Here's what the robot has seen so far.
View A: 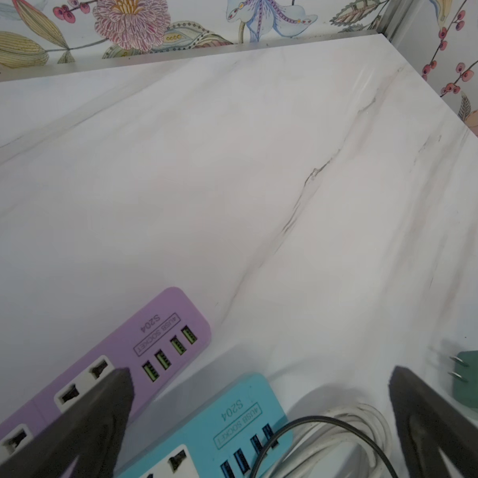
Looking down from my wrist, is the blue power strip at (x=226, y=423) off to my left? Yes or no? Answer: yes
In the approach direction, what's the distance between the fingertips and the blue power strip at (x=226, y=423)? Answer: about 1.5 inches
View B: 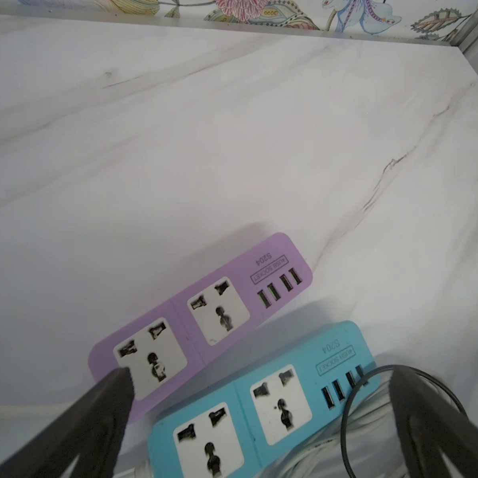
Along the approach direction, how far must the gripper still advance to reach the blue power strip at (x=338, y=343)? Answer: about 3.1 inches
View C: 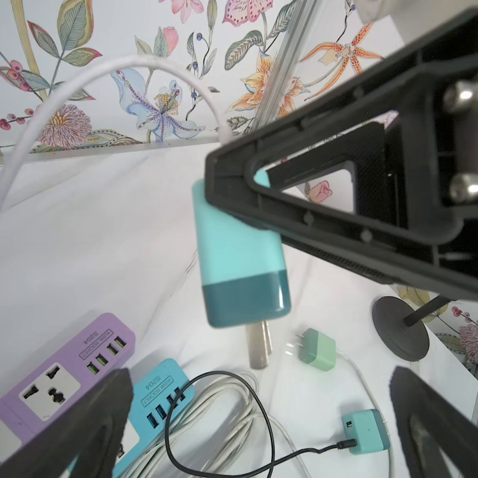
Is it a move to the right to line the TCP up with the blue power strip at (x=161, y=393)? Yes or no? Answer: no
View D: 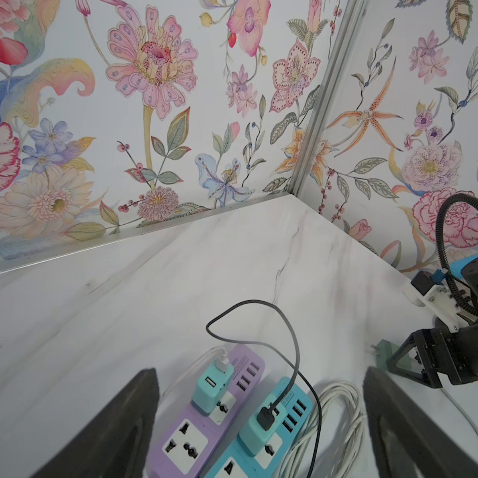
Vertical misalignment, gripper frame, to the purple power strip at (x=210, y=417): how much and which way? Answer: down by 8.4 inches
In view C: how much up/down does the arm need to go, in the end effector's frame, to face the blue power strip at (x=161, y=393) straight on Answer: down by 6.6 inches
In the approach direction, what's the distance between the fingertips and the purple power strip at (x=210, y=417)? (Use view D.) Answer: about 4.5 inches
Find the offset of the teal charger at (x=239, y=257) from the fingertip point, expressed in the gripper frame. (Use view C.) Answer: left by 0.3 inches, up by 1.8 inches, forward by 0.3 inches
